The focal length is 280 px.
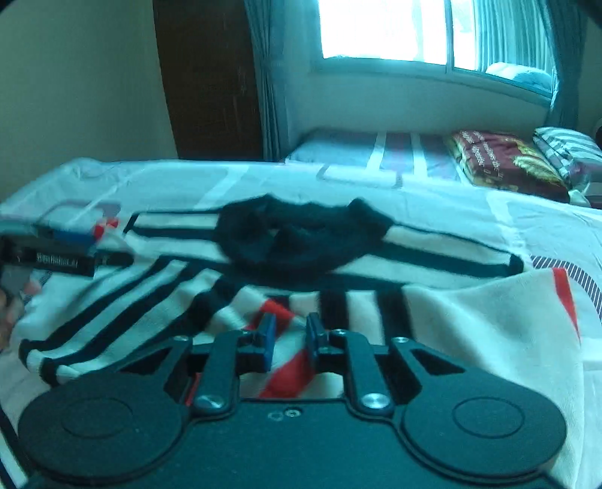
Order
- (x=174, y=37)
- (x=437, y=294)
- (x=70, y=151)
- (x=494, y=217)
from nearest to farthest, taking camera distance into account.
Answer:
(x=437, y=294) < (x=494, y=217) < (x=70, y=151) < (x=174, y=37)

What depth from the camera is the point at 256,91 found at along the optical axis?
5.239 ft

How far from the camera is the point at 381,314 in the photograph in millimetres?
157

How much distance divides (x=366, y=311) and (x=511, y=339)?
3.68 inches

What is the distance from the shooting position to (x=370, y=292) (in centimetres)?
16.9

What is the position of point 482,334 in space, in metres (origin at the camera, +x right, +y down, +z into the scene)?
(0.107, 0.044, 0.131)

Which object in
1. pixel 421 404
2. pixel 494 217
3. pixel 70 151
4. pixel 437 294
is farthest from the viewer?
pixel 70 151

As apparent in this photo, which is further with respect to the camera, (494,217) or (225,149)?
(225,149)

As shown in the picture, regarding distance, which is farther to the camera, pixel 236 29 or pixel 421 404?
pixel 236 29

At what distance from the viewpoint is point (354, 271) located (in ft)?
0.64

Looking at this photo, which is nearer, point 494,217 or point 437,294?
point 437,294

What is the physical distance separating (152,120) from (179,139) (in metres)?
0.29

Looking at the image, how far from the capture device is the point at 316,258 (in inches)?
8.19

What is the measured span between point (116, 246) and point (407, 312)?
10.99 inches

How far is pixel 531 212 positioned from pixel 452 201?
114mm

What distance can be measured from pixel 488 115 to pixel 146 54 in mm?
2379

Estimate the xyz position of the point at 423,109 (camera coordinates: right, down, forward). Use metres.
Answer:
(0.756, -0.887, 1.378)

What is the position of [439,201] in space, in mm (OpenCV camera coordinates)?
(155, -61, 272)

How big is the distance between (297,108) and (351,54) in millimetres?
516

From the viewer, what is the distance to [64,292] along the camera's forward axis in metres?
0.20

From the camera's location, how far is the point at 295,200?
0.29m

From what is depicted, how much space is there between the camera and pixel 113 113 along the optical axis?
4.632 ft

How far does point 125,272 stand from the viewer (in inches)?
8.54
